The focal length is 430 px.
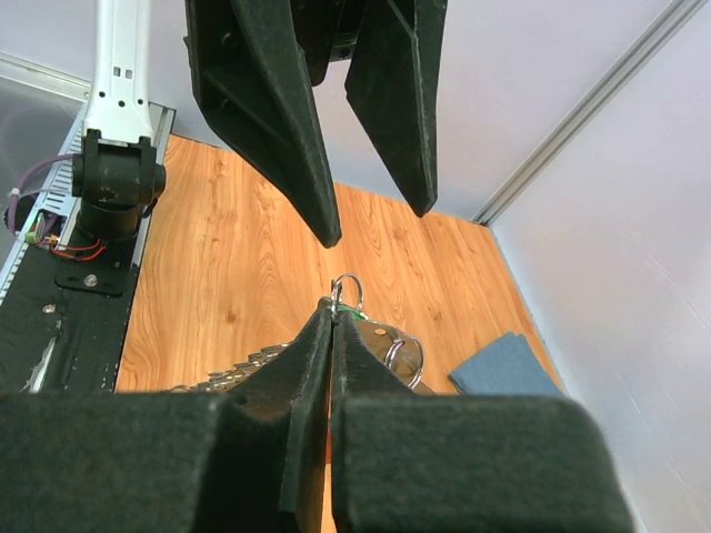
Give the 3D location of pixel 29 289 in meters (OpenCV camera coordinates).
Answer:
(-0.344, 0.027, 0.455)

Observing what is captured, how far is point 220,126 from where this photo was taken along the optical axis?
0.579 ft

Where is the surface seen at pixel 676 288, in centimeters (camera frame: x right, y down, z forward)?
(50.0, 3.8, 66.0)

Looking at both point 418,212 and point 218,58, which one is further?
point 418,212

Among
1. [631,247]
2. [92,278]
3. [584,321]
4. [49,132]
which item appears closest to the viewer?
[92,278]

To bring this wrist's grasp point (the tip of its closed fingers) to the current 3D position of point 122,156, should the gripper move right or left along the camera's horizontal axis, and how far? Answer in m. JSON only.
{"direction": "left", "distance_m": 0.230}

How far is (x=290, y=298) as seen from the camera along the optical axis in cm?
61.5

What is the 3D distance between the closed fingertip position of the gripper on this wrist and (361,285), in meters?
0.545

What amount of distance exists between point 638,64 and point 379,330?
0.895 meters

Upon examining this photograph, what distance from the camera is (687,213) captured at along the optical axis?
0.667m

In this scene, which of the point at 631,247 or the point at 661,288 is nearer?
the point at 661,288

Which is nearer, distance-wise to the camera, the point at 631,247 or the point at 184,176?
the point at 184,176

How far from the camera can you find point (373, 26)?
6.72 inches

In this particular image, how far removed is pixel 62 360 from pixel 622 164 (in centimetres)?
89.8

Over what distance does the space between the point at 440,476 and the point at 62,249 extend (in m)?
0.584

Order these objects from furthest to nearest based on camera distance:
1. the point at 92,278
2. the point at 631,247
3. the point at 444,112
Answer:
the point at 444,112 > the point at 631,247 > the point at 92,278

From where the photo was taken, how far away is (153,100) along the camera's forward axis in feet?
2.409

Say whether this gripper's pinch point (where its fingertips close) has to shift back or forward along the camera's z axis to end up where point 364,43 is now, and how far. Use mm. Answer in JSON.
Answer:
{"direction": "forward", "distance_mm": 30}

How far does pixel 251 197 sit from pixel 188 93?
0.215 metres

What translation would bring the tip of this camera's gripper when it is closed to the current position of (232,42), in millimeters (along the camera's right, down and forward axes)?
(-36, -98, 4)

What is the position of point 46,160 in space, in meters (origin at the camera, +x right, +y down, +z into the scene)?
(-0.399, -0.135, 0.558)

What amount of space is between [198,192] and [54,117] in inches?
9.06

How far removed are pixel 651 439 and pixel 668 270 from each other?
26.1 cm

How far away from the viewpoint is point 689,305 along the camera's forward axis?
64.0cm

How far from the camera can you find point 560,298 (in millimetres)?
840

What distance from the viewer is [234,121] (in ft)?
0.578

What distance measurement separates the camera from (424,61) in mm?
159
